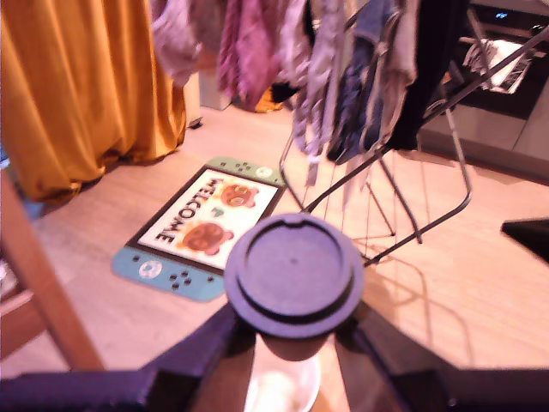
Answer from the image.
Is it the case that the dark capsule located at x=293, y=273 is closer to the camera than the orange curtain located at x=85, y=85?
yes
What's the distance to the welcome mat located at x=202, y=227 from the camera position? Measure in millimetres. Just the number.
1572
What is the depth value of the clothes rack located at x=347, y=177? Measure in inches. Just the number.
34.5
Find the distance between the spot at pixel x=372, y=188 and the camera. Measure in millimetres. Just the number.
1893
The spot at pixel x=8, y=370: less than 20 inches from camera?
no
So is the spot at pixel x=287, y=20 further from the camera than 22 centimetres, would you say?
yes
